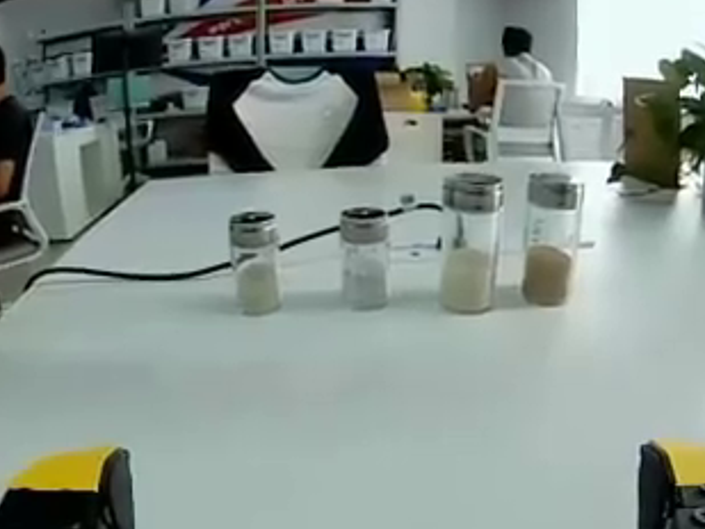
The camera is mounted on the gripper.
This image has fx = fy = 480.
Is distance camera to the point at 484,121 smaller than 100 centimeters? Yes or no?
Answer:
No
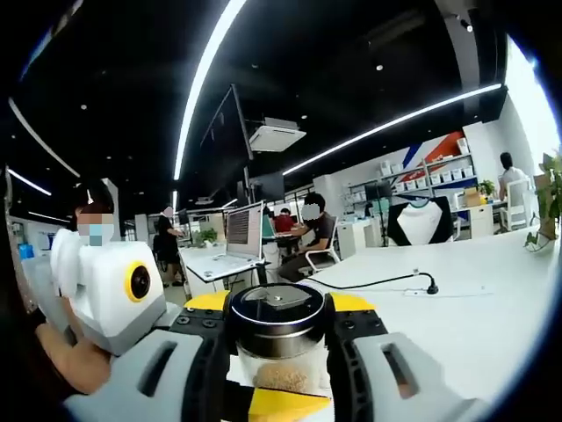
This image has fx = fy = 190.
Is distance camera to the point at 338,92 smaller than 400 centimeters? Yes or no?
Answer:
Yes
